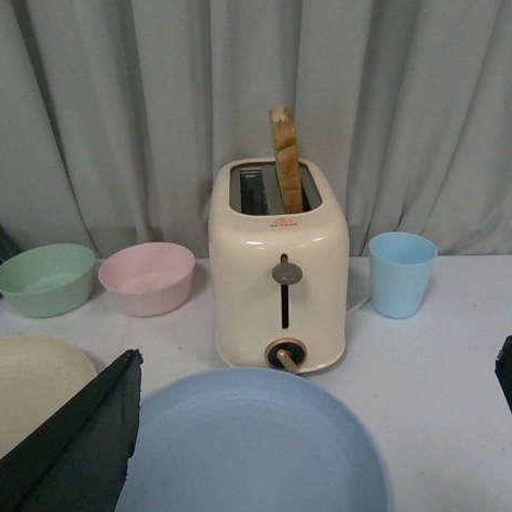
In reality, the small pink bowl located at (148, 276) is 0.113 meters wide.
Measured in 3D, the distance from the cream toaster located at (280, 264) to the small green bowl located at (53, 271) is 0.386 meters.
